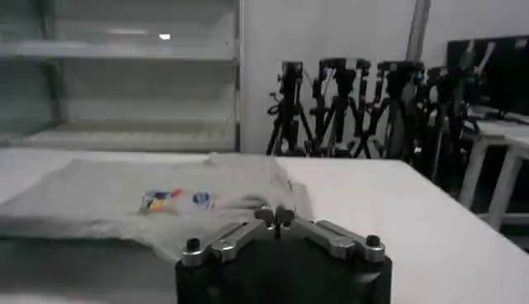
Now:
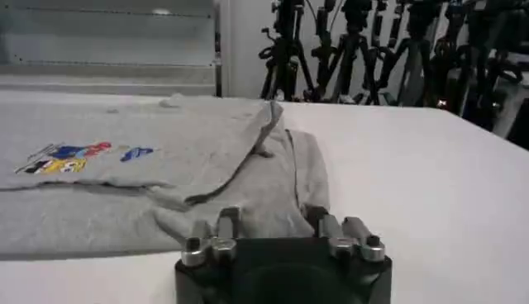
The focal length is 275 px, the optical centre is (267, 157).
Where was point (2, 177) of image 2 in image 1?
[137, 209]
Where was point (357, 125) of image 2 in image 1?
[336, 175]
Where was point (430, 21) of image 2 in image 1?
[404, 85]
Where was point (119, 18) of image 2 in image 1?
[157, 85]
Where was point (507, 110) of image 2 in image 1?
[474, 155]
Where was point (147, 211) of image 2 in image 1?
[218, 226]
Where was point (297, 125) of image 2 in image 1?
[294, 176]
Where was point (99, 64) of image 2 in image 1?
[139, 120]
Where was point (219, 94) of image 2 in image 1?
[238, 147]
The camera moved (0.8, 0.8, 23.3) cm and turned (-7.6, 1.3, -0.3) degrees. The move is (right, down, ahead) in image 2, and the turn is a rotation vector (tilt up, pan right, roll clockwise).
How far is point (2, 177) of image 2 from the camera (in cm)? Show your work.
Match in image 1: (137, 209)
Lens distortion: small
With the camera's turn undone = (137, 209) rotated by (7.6, -1.3, 0.3) degrees = (131, 172)
Disparity in x = 131 - 2 = 129 px
Pixels from centre = 131 - 267 = -136 px
Depth = (focal length * move right - pixels from centre * move ahead) / disparity = (275 * 0.8 - (-136) * 23.3) / 129 = (220 - (-3168.8)) / 129 = 3388.8 / 129 = 26.3 cm
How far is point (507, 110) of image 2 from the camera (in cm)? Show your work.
Match in image 1: (474, 155)
Lens distortion: small
With the camera's turn undone = (474, 155) rotated by (7.6, -1.3, 0.3) degrees = (466, 120)
Disparity in x = 466 - 507 = -41 px
Pixels from centre = 466 - 267 = 199 px
Depth = (focal length * move right - pixels from centre * move ahead) / disparity = (275 * 0.8 - 199 * 23.3) / (-41) = (220 - 4636.7) / (-41) = -4416.7 / (-41) = 107.7 cm
